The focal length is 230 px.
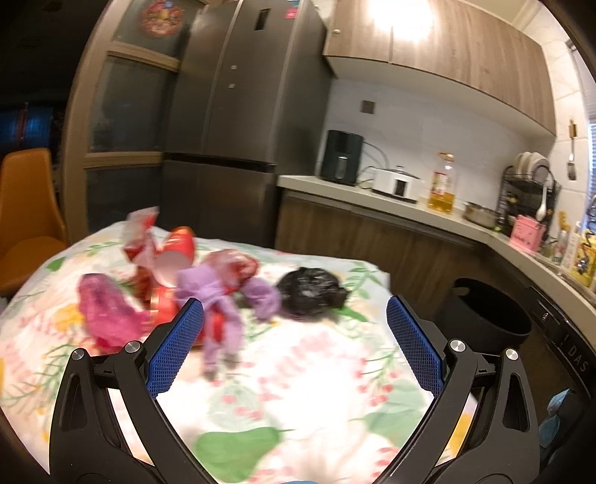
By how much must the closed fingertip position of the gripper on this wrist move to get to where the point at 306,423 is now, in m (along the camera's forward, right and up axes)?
(0.038, 0.011, -0.149)

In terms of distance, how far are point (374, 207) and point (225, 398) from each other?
844 millimetres

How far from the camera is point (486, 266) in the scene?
689mm

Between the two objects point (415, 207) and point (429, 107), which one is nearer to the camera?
point (415, 207)

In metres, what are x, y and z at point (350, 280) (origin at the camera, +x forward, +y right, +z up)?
(0.504, 0.126, -0.099)

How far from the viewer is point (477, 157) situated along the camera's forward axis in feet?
3.462

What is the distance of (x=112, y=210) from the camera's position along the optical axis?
913mm

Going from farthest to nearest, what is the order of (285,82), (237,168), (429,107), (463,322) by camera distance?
1. (429,107)
2. (237,168)
3. (285,82)
4. (463,322)

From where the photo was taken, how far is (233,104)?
840 millimetres

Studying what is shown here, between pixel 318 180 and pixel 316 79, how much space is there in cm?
57.7

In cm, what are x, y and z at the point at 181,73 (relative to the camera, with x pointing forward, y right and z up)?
(90.4, -64.4, 92.0)

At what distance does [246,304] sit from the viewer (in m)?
0.330

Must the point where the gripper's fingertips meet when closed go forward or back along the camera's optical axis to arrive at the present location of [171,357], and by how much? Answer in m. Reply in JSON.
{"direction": "back", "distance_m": 0.059}

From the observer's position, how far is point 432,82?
2.854 ft

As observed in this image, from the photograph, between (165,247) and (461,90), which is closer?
(165,247)

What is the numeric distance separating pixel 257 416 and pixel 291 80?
3.422 ft

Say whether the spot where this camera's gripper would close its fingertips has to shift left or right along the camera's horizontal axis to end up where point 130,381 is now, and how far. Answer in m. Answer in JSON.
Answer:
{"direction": "left", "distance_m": 0.053}

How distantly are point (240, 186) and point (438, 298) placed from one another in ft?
3.356

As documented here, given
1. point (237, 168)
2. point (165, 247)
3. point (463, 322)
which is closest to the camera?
point (165, 247)

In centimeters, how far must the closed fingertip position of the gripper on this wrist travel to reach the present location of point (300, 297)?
18.7

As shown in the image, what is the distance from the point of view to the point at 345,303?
12.49 inches

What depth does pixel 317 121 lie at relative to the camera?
122.9cm

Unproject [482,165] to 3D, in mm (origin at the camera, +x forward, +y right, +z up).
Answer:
(1053, 1223, 472)

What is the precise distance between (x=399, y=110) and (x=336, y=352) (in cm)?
146.5

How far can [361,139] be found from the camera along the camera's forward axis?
1.164 meters

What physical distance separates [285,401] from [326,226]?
32.58 inches

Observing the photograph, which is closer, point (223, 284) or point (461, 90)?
point (223, 284)
